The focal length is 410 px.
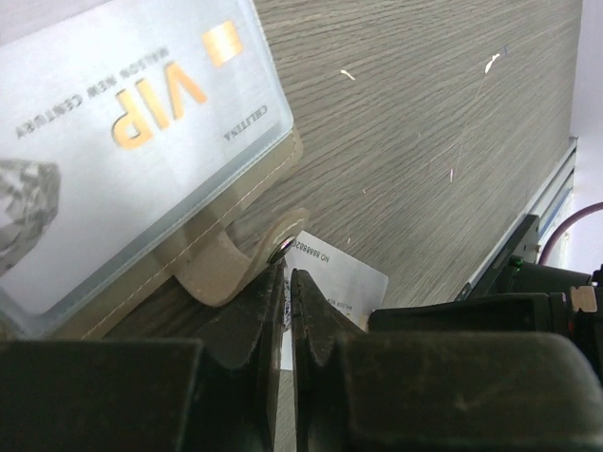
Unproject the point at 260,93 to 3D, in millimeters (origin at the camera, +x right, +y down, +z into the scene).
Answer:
(-12, -39, 120)

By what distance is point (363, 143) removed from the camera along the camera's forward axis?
0.598 feet

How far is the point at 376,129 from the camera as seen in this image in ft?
0.618

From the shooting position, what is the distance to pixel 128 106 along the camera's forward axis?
0.092 meters

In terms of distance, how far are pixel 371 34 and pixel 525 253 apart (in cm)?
30.8

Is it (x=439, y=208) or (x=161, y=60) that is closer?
(x=161, y=60)

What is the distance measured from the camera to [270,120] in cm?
12.5

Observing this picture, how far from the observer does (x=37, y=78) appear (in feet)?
0.254

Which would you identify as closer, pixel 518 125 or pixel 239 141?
pixel 239 141

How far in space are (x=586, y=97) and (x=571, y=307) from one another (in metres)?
0.502

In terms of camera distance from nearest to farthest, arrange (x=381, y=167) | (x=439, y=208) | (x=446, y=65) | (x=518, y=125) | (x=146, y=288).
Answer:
1. (x=146, y=288)
2. (x=381, y=167)
3. (x=446, y=65)
4. (x=439, y=208)
5. (x=518, y=125)

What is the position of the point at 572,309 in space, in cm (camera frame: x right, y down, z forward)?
(8.9, 2.7, 13.5)

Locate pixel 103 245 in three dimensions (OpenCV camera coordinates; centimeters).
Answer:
(-4.5, 0.4, 9.3)

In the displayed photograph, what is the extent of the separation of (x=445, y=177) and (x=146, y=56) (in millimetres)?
204

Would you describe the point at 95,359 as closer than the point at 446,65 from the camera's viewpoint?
Yes

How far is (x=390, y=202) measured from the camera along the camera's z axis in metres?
0.209

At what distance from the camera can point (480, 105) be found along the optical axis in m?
0.277

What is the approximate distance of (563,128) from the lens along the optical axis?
19.19 inches

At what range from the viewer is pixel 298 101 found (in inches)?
5.83

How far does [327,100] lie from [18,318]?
0.123 m

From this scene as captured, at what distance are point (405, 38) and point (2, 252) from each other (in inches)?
7.22

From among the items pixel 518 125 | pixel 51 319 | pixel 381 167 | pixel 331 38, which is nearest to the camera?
pixel 51 319

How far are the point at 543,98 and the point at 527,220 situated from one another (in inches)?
4.66
